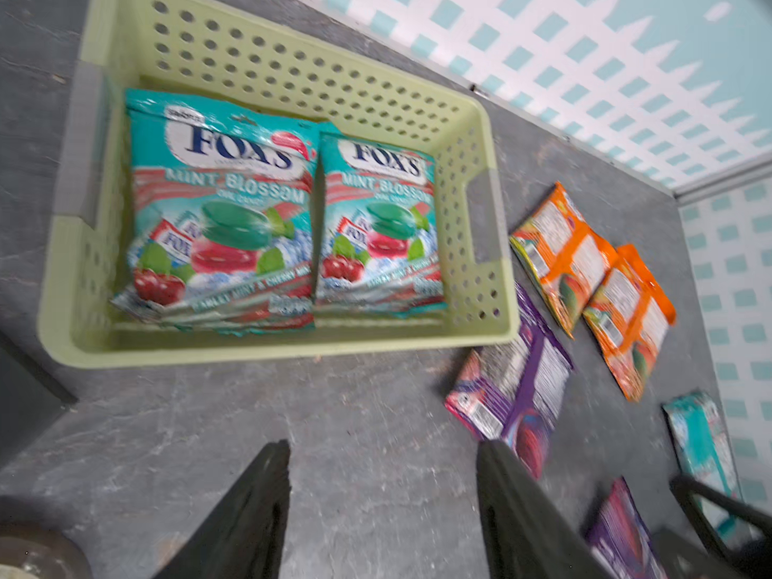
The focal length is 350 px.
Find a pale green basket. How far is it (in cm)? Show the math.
Location: (163, 39)
Endpoints: (59, 170), (493, 150)
Size in pixels = sqrt((493 - 59)^2 + (170 - 150)^2) = 434 px
Actual size ≈ 30.6 cm
Distance = focal length * actual size / size in pixels = 350 * 30.6 / 434 = 24.7 cm
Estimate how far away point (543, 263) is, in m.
0.423
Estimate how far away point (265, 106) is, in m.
0.306
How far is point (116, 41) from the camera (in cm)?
20.2
